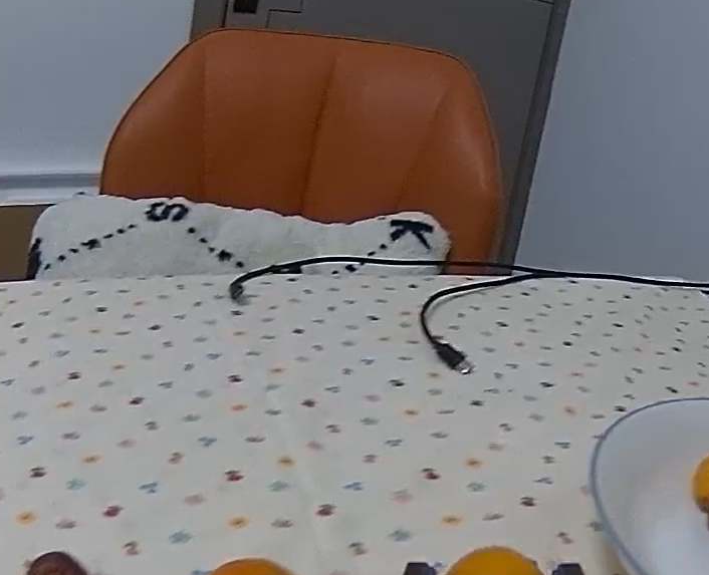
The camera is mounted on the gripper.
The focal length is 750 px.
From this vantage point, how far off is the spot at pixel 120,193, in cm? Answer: Approx. 85.6 cm
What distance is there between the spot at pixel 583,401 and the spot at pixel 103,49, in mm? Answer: Approx. 1477 mm
